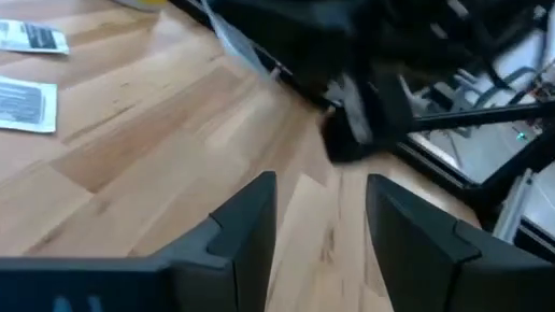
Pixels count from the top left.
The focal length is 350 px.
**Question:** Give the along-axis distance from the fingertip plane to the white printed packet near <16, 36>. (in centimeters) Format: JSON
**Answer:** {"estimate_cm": 22.0}

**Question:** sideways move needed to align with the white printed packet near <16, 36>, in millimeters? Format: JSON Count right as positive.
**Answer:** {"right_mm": -259}

